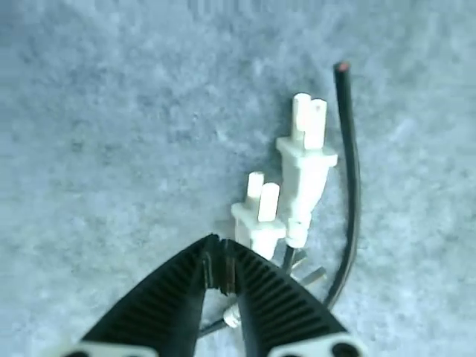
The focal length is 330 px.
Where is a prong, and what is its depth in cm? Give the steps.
Location: (270, 193)
Edges: (266, 221), (271, 183)
Span in pixels = √((271 - 266)² + (221 - 183)²) = 38 px
Physical span ≈ 1.6 cm
Distance = focal length × physical span / span in pixels = 330 × 1.6 / 38 = 13.9 cm
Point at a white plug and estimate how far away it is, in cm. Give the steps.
Location: (258, 230)
Edges: (242, 203), (285, 228)
Span in pixels = √((285 - 242)² + (228 - 203)²) = 50 px
Physical span ≈ 2.1 cm
Distance = focal length × physical span / span in pixels = 330 × 2.1 / 50 = 13.9 cm
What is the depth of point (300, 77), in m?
0.116
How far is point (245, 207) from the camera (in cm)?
14.0
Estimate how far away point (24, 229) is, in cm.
15.3
